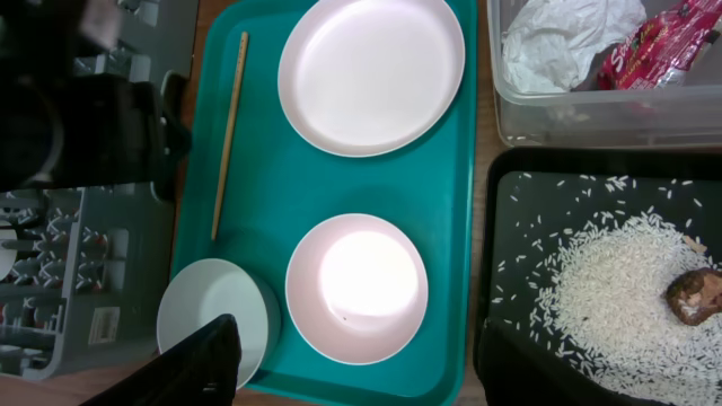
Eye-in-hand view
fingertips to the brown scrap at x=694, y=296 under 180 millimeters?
No
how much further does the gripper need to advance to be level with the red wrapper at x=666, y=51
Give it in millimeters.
234 millimeters
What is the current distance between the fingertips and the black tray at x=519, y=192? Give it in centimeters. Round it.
26 centimeters
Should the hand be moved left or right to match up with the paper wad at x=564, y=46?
Right
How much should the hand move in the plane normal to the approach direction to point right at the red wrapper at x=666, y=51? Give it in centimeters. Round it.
Right: 24 centimeters and up: 6 centimeters
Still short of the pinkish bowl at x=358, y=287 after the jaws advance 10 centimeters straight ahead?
Yes
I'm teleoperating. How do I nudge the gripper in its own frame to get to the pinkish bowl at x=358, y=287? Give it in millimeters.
Left: 1 millimeter, down: 138 millimeters and forward: 199 millimeters
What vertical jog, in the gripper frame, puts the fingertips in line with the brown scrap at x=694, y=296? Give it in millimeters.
Down: 92 millimeters
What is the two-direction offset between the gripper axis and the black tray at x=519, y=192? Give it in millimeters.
Right: 137 millimeters and down: 52 millimeters
